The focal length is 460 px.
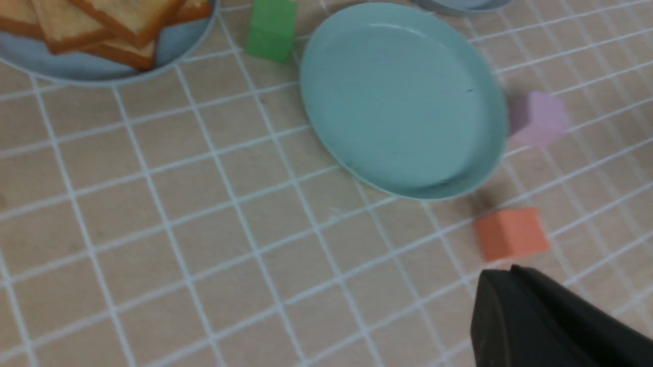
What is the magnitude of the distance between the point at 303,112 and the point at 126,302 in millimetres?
193

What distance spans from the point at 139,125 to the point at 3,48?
101 mm

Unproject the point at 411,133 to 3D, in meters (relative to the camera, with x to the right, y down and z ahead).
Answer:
(0.072, -0.049, 0.402)

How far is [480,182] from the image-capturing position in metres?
0.380

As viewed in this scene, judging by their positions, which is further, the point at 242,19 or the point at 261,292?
the point at 242,19

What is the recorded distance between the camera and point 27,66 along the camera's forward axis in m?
0.313

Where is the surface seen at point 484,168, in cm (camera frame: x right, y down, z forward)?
(13.3, -1.8, 39.4)

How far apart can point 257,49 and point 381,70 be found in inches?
4.53

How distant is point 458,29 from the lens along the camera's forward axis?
19.20 inches

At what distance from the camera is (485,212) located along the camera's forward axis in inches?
15.52

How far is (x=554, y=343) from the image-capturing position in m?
0.080

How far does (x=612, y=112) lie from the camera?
511mm

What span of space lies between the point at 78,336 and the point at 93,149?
0.122 meters

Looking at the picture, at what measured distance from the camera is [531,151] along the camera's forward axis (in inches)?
17.43

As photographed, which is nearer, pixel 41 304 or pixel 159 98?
pixel 41 304

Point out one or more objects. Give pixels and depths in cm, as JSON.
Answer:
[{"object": "orange-red cube", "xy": [511, 235], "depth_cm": 34.8}]

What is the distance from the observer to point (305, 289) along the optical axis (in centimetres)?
31.6
